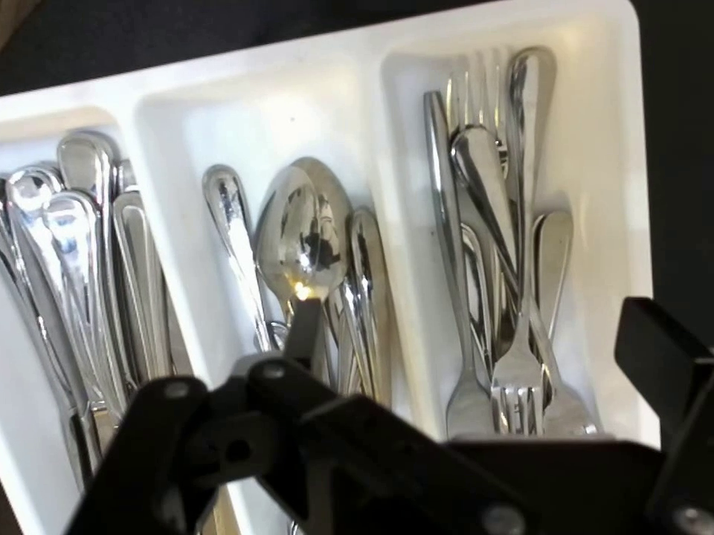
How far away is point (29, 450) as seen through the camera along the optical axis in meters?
0.27

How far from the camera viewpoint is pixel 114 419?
270mm

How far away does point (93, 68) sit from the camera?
24.2cm

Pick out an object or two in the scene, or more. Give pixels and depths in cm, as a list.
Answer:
- tray (403,224): 24.9 cm

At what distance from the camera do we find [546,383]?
26.8cm

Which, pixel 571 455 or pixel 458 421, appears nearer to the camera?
pixel 571 455

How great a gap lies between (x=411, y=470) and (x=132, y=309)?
0.686 ft

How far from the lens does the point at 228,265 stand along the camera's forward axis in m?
0.26

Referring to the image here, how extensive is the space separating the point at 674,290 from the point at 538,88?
0.394 feet

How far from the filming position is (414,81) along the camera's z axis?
23.4cm

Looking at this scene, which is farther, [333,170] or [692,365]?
[333,170]

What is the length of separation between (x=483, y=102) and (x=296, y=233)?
10.0cm

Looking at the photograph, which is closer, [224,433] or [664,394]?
[224,433]

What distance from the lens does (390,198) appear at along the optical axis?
246 millimetres

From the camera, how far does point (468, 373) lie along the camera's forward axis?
0.27 meters

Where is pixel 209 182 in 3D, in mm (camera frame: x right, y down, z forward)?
(-66, -38, 248)

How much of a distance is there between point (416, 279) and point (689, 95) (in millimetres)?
146

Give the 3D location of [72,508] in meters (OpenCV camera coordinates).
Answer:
(-0.146, 0.125, 0.286)
